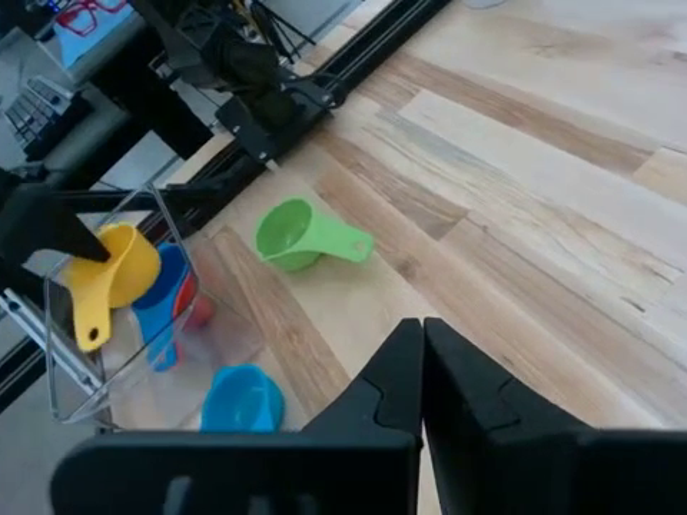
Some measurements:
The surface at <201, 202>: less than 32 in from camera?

Yep

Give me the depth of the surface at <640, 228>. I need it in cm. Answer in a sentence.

The range from the camera to the surface at <640, 228> is 31.3 cm.

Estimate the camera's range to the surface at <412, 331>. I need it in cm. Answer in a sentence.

Looking through the camera, the surface at <412, 331> is about 9.5 cm away.

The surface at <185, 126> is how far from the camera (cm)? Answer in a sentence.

Along the camera's viewing axis, the surface at <185, 126> is 96.3 cm out.

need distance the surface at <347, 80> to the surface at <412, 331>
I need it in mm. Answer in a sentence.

The estimated distance from the surface at <412, 331> to the surface at <347, 80> is 571 mm.

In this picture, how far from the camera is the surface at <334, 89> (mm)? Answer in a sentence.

The surface at <334, 89> lies at roughly 598 mm from the camera.

